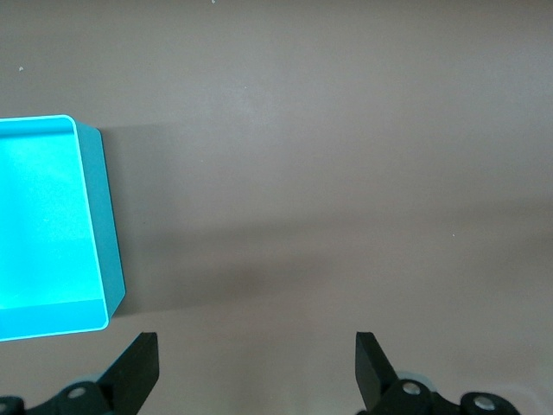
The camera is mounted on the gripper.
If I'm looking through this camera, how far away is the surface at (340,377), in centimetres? 68.1
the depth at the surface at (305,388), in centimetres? 67.8
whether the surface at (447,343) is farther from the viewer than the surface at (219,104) yep
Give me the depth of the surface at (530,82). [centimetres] 60.7
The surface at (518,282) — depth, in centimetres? 67.7
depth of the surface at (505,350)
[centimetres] 70.4
